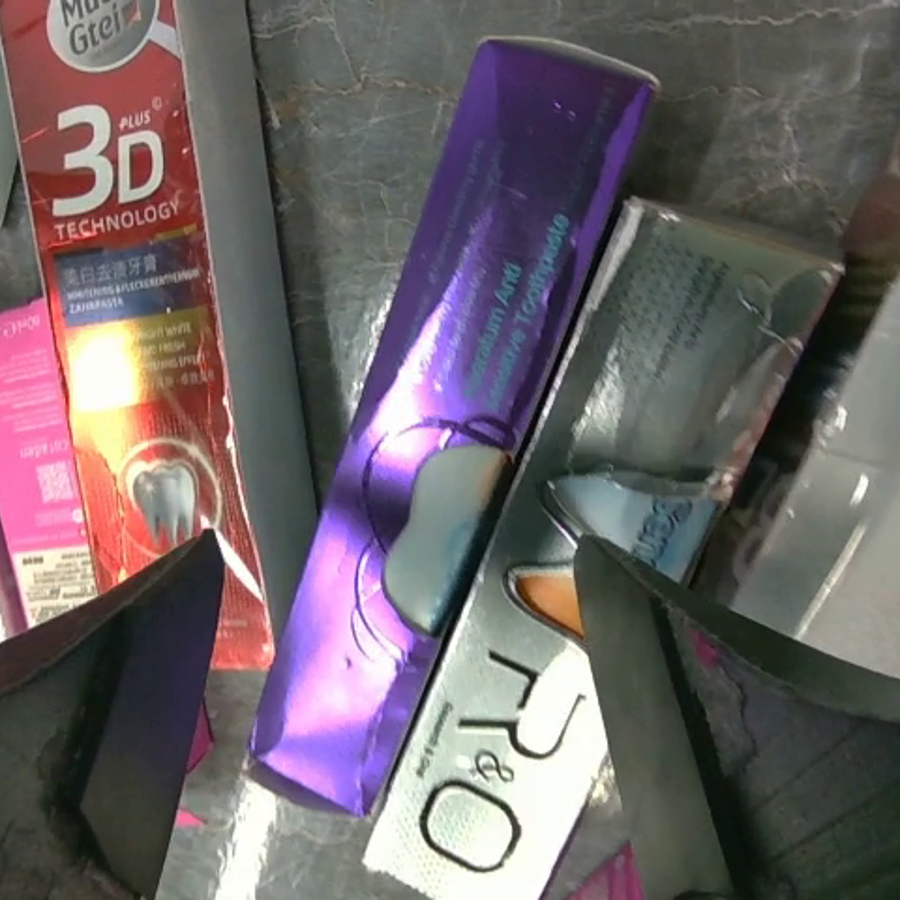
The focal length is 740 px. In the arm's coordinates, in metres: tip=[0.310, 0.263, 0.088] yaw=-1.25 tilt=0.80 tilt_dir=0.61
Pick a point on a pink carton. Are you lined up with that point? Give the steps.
Pink carton: at (12, 366)
Going straight down, the gripper lands at: (429, 528)
Gap right in the picture ≈ -0.135 m
Gap up in the picture ≈ 0.040 m
Picture right, in the arm's axes = (cos(yaw), sin(yaw)) = (cos(-1.25), sin(-1.25)) = (0.315, -0.949)
Picture up, in the arm's axes = (-sin(yaw), cos(yaw)) = (0.949, 0.315)
Move = gap right × picture right + gap up × picture up = -0.135 × (0.315, -0.949) + 0.040 × (0.949, 0.315) = (-0.005, 0.141) m
Goal = tip + move = (0.310, 0.263) + (-0.005, 0.141) = (0.305, 0.404) m
Distance to move = √((-0.005)² + 0.141²) = 0.141 m
Lined up (within 0.02 m)? 0.141 ≥ 0.02, so no
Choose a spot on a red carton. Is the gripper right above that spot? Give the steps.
Red carton: at (134, 102)
Going straight down, the gripper lands at: (429, 528)
Gap right in the picture ≈ -0.081 m
Gap up in the picture ≈ 0.108 m
Picture right, in the arm's axes = (cos(yaw), sin(yaw)) = (cos(-1.25), sin(-1.25)) = (0.315, -0.949)
Picture up, in the arm's axes = (-sin(yaw), cos(yaw)) = (0.949, 0.315)
Move = gap right × picture right + gap up × picture up = -0.081 × (0.315, -0.949) + 0.108 × (0.949, 0.315) = (0.077, 0.111) m
Goal = tip + move = (0.310, 0.263) + (0.077, 0.111) = (0.387, 0.374) m
Distance to move = √(0.077² + 0.111²) = 0.135 m
Lined up (within 0.02 m)? 0.135 ≥ 0.02, so no
